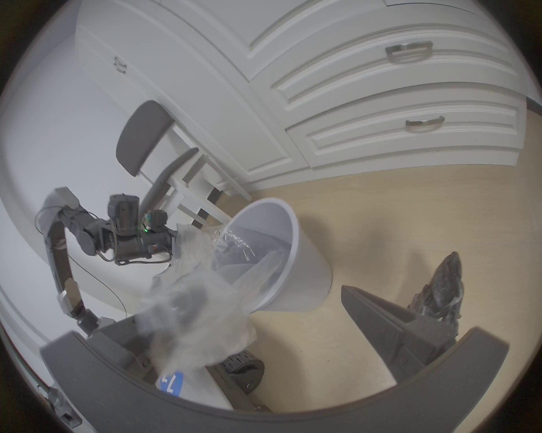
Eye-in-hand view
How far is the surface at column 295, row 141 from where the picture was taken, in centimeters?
about 46.4 centimeters
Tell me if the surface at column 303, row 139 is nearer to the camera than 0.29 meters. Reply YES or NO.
NO
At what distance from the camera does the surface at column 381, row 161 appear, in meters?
about 0.389 meters
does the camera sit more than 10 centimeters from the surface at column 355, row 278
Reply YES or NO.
YES
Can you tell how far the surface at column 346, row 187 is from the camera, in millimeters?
about 488 millimeters
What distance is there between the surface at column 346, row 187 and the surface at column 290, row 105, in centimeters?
about 33.1 centimeters
